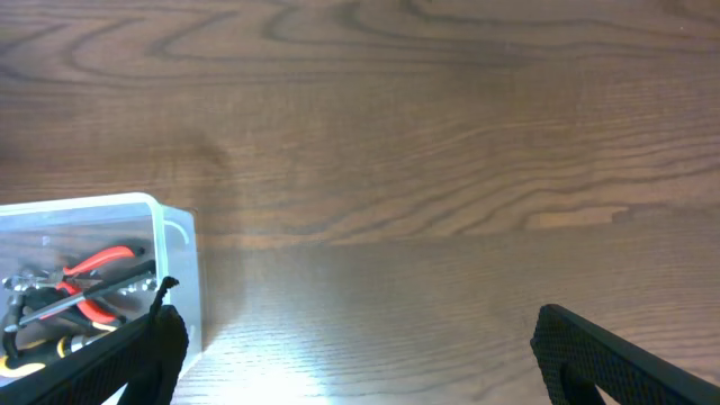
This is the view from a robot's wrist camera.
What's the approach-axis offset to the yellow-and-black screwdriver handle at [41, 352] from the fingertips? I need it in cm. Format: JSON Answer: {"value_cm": 19.5}
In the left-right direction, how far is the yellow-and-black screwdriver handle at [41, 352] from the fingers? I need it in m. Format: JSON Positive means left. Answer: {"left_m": 0.321}
